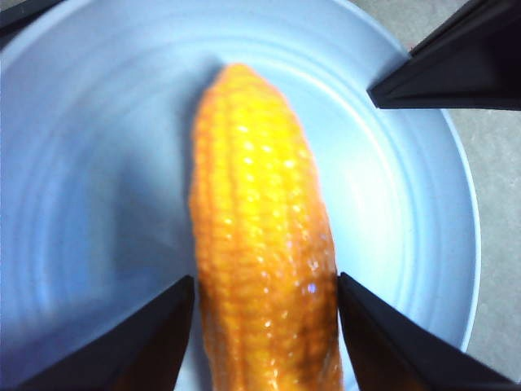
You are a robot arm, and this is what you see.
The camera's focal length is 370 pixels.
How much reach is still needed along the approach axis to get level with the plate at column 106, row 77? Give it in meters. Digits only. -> 0.030
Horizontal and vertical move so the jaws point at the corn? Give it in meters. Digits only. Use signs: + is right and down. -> (-0.001, -0.020)
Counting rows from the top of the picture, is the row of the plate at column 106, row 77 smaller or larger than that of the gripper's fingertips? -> smaller
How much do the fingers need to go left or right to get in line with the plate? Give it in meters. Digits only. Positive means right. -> -0.057
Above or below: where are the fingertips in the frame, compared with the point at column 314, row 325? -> above
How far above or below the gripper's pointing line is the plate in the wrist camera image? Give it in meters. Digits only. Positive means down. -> -0.064
